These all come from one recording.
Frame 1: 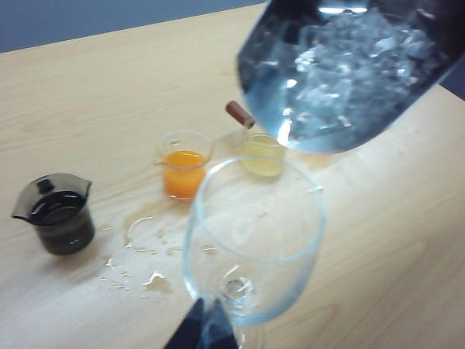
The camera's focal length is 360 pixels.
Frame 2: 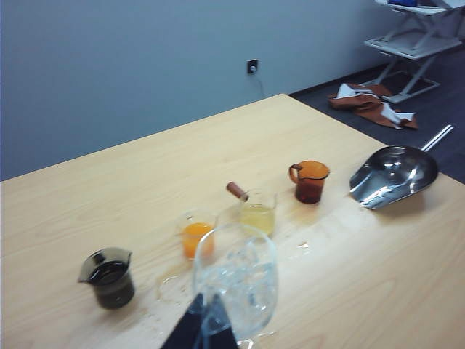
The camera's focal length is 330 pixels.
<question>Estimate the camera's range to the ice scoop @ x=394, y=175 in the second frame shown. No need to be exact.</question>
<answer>About 63 cm.</answer>
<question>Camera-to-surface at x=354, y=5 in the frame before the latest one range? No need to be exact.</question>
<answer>About 21 cm.</answer>
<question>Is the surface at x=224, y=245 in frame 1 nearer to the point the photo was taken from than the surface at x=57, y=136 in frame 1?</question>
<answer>Yep.</answer>
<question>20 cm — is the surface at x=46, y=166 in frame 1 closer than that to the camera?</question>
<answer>Nope.</answer>
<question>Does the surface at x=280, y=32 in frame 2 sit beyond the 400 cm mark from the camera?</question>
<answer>Nope.</answer>
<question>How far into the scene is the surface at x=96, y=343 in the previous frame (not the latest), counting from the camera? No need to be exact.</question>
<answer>About 31 cm.</answer>
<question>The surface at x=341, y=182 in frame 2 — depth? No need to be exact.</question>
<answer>About 66 cm.</answer>
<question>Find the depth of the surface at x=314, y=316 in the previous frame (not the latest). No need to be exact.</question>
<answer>About 34 cm.</answer>
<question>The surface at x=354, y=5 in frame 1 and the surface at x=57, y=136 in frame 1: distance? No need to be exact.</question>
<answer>About 39 cm.</answer>
